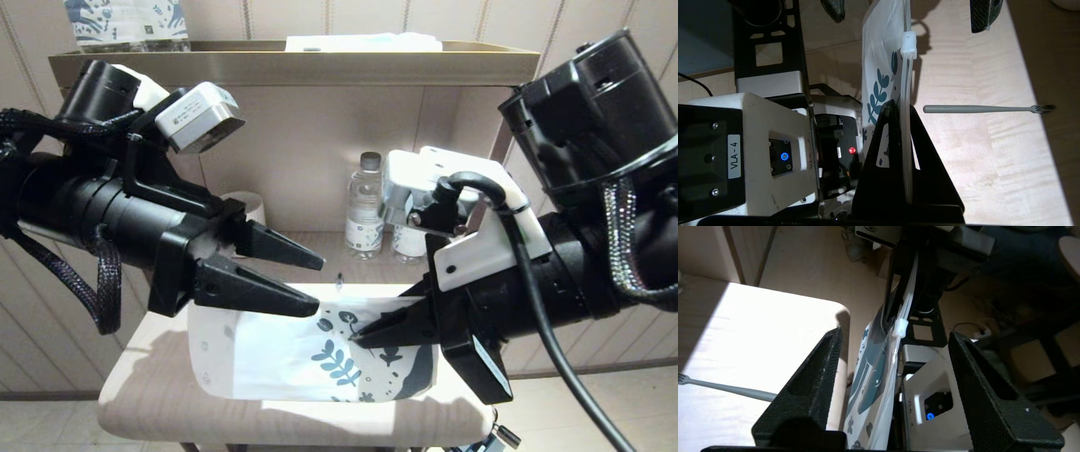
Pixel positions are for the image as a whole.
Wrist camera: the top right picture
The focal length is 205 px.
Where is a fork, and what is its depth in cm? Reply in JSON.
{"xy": [979, 109], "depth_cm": 28.3}
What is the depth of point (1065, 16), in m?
0.315
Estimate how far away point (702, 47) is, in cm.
91.3
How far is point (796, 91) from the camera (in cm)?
44.4
